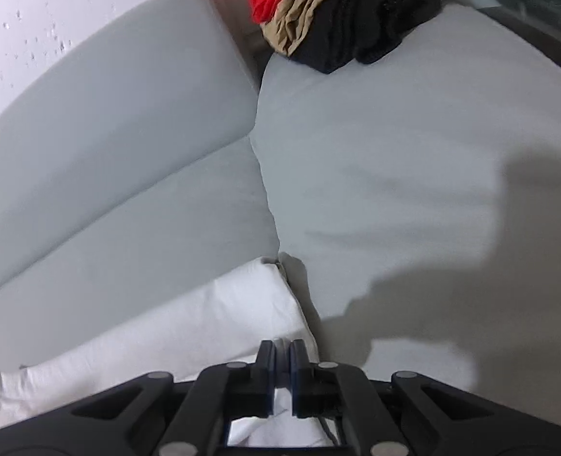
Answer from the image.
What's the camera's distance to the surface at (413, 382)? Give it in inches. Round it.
3 in.

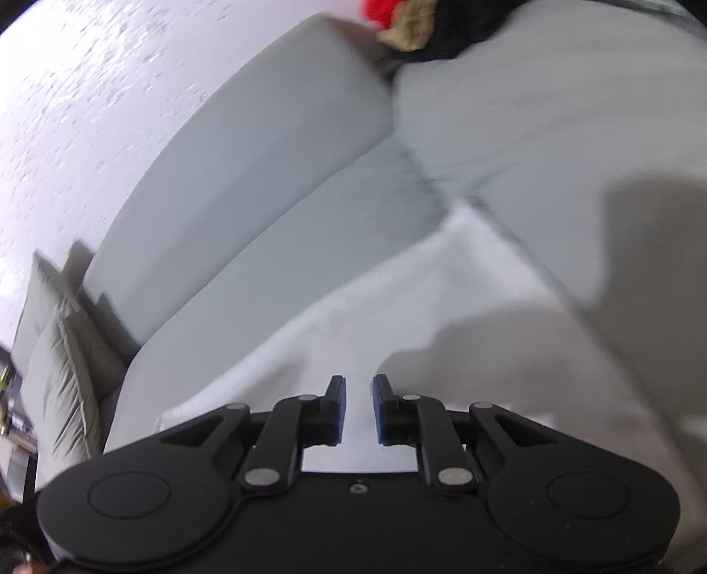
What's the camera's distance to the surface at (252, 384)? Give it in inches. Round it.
10 in.

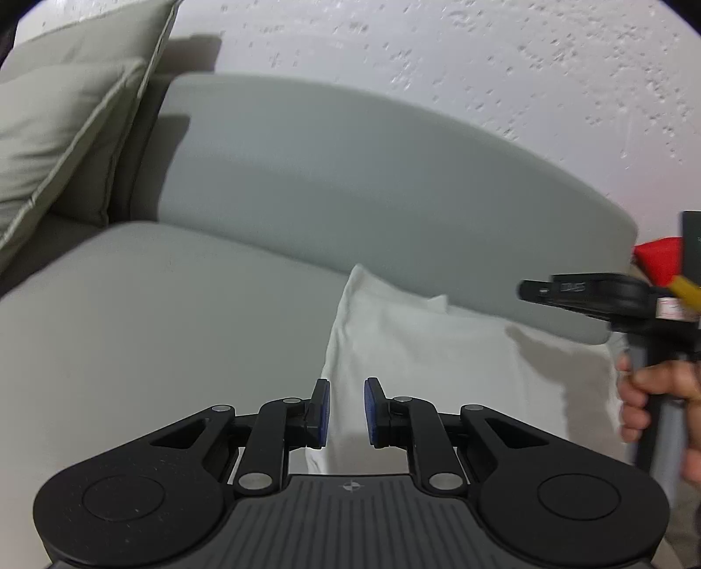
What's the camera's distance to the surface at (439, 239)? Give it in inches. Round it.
17 in.

